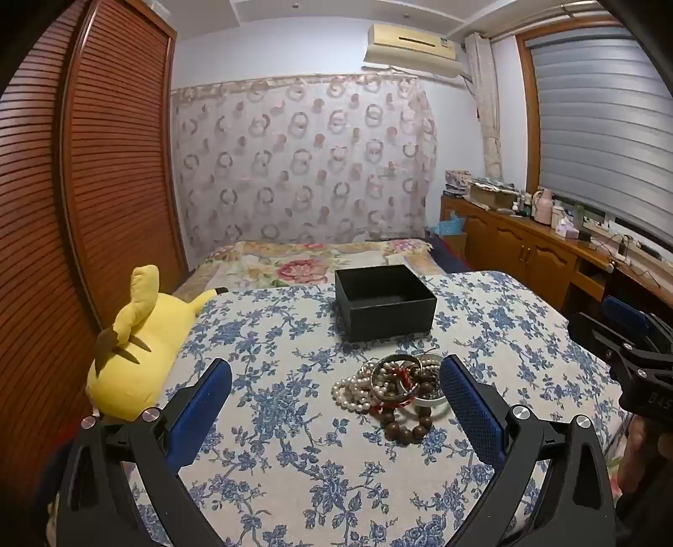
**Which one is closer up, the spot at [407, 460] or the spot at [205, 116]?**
I'd say the spot at [407, 460].

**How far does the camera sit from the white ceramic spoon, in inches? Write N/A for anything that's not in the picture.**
N/A

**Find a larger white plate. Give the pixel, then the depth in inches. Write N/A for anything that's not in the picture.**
N/A

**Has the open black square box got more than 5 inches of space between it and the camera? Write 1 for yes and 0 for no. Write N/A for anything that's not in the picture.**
1

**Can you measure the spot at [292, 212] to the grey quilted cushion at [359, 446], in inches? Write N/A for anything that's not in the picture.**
N/A

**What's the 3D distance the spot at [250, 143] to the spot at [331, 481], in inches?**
The distance is about 88 inches.

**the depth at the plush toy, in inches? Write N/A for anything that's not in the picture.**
Close to 17 inches.

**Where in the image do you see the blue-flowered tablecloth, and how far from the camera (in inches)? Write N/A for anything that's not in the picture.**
[273, 463], 8 inches

